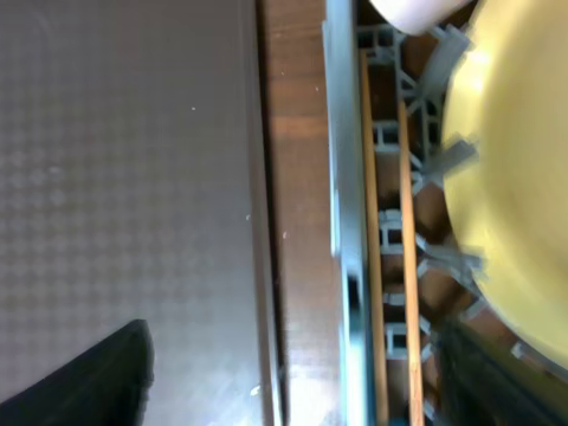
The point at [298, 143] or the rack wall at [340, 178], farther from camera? the point at [298, 143]
